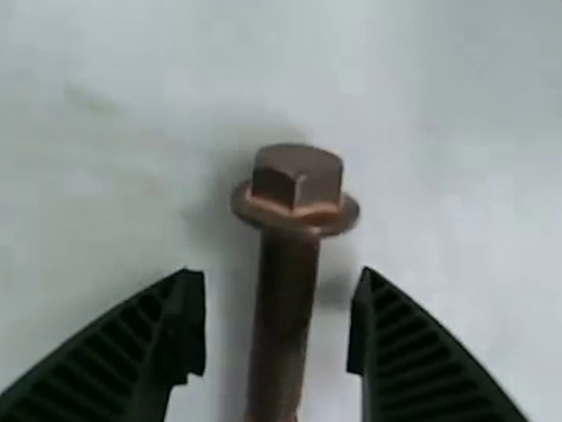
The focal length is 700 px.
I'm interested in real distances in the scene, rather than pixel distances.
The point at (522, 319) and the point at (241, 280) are 5.1 centimetres apart.
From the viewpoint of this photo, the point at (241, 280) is 12.8 centimetres away.
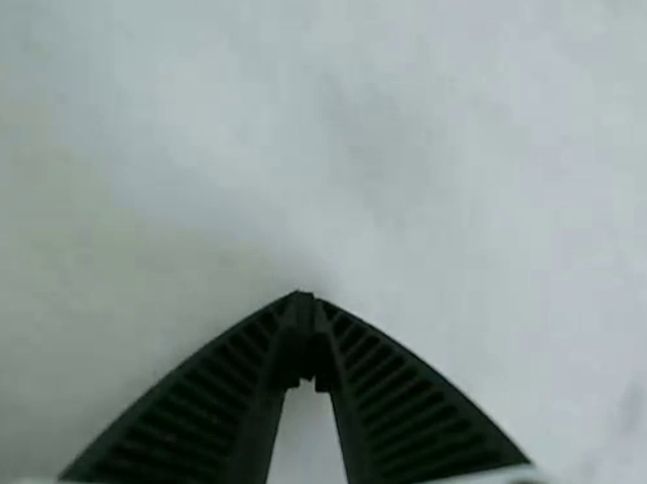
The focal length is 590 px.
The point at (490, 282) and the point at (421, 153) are 3.0 centimetres apart.
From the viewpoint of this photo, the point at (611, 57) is 11.2 centimetres away.
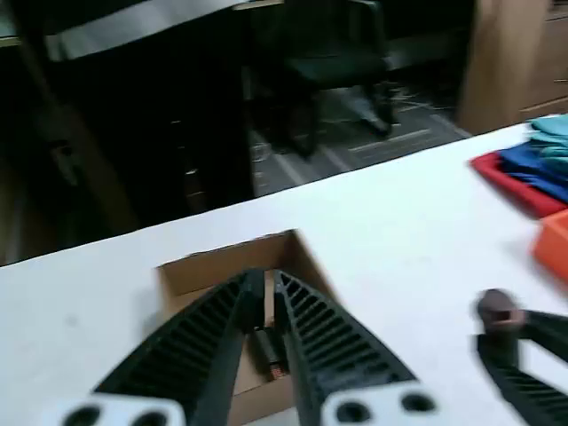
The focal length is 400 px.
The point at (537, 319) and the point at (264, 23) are 151.9 centimetres apart.
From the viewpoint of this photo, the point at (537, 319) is 19.2 centimetres away.
